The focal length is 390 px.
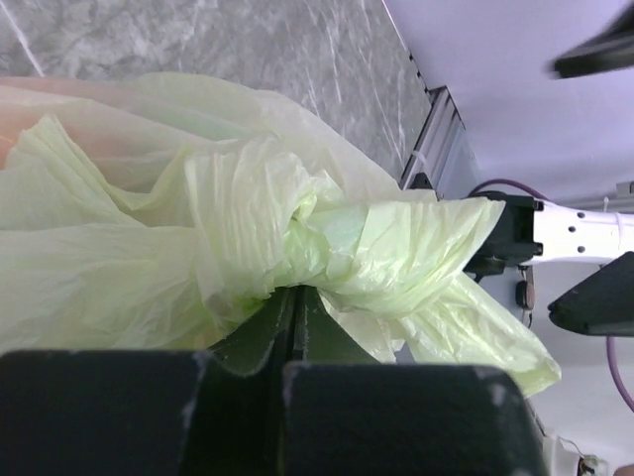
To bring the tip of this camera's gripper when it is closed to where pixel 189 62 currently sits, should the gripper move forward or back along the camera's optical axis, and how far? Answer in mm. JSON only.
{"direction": "forward", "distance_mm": 142}

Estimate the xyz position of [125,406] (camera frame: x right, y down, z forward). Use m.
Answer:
(-0.015, 0.013, 0.031)

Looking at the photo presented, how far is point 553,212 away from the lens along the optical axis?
384 mm

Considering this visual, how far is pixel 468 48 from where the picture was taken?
574 mm

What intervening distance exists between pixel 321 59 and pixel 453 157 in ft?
1.077

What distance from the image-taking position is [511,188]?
28.94 inches

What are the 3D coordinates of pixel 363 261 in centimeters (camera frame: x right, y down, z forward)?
(1.4, 0.6, 11.7)

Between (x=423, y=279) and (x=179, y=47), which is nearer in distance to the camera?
(x=423, y=279)

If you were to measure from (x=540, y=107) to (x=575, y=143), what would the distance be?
88 millimetres

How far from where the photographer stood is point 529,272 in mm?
922

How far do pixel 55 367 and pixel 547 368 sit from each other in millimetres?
134

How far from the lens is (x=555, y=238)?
38.0 cm

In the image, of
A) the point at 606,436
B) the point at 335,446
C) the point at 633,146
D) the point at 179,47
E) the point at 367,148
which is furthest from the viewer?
the point at 606,436

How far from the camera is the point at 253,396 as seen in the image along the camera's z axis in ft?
0.156

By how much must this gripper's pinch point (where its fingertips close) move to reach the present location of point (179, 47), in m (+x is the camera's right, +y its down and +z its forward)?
(-0.095, -0.161, 0.136)

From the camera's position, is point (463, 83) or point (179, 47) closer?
point (179, 47)

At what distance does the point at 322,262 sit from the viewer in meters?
0.116

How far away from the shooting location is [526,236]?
38.7 cm

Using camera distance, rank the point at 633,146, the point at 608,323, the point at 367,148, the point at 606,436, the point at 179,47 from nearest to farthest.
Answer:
the point at 608,323, the point at 179,47, the point at 367,148, the point at 633,146, the point at 606,436

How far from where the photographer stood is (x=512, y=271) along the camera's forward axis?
0.857m

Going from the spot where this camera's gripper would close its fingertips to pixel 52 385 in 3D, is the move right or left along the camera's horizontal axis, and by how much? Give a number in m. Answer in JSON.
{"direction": "left", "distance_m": 0.016}

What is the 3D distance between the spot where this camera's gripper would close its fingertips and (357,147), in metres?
0.326

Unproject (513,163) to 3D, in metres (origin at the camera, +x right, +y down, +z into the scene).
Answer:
(0.359, -0.140, 0.698)

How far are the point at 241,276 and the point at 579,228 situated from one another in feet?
1.262

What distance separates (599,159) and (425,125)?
0.302 meters

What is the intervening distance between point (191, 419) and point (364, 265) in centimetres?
8.7

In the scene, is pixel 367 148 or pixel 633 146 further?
pixel 633 146
